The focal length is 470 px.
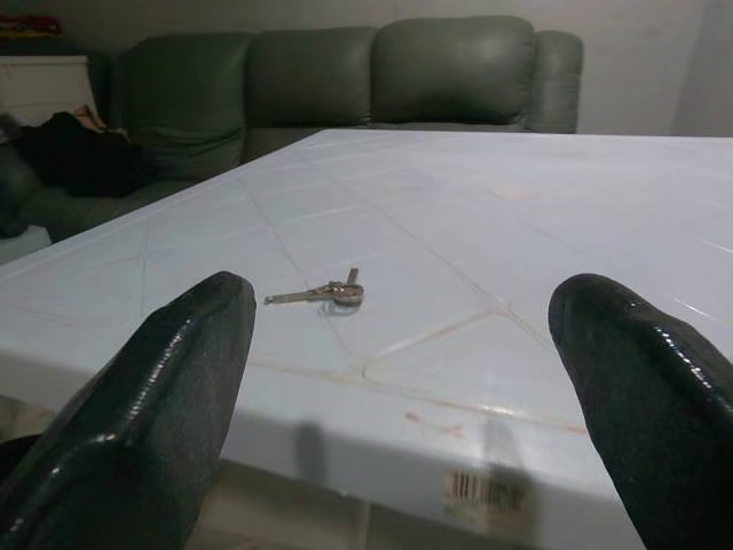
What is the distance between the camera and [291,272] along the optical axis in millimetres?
345

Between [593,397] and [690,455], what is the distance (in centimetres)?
2.3

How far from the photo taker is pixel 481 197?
20.15 inches

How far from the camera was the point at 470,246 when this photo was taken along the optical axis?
0.383 meters

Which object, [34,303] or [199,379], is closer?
[199,379]

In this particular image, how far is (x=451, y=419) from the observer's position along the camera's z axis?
0.205 metres

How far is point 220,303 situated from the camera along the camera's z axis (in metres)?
0.084

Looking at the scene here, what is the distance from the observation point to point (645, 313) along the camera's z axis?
7.7 cm

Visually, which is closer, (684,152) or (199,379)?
(199,379)

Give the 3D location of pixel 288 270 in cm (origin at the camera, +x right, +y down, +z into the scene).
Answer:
(-5.9, 0.4, 34.7)

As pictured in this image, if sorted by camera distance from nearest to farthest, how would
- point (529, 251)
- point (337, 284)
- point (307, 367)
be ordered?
1. point (307, 367)
2. point (337, 284)
3. point (529, 251)

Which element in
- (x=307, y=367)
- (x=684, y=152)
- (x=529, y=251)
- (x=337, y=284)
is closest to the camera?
(x=307, y=367)

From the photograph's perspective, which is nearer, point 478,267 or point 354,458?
point 354,458

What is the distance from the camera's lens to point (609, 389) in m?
0.081

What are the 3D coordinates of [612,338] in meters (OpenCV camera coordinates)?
(0.042, 0.013, 0.080)

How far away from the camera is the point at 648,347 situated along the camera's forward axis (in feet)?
0.234

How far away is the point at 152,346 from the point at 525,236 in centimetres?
37.5

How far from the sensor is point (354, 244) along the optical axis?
1.291ft

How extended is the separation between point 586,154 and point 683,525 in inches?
30.05

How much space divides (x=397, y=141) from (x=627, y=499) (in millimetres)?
793

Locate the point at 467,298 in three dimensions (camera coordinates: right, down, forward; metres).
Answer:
(0.065, 0.022, 0.303)

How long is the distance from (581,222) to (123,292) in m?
0.386
